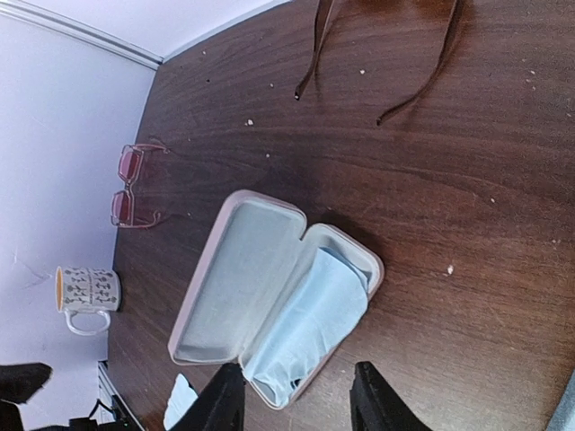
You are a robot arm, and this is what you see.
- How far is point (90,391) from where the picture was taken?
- Its depth is about 0.560 meters.
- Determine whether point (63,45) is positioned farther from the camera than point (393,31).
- yes
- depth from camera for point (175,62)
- Roughly 0.504 meters.
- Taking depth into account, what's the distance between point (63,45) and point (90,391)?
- About 0.807 meters apart.
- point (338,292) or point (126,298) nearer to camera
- Should be point (338,292).
